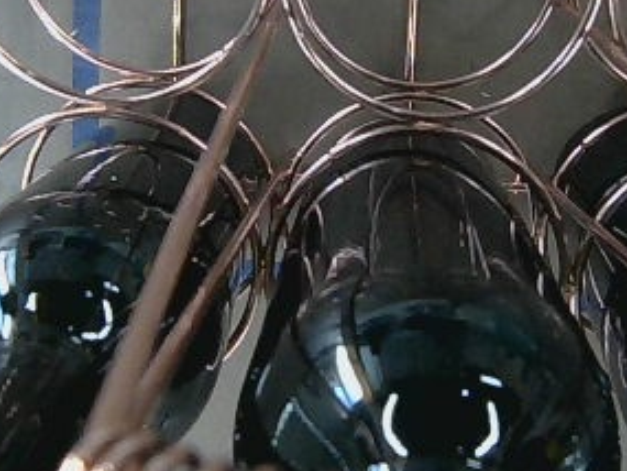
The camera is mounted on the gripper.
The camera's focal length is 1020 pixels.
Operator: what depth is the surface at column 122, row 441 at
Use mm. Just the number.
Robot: 92
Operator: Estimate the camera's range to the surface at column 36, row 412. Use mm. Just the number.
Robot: 193
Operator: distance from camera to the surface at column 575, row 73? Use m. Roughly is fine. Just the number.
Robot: 0.38
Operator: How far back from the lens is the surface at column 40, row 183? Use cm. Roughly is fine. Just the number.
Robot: 26
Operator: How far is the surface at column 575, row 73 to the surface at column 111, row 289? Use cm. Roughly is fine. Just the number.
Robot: 22
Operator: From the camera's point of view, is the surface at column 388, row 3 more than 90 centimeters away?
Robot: No.
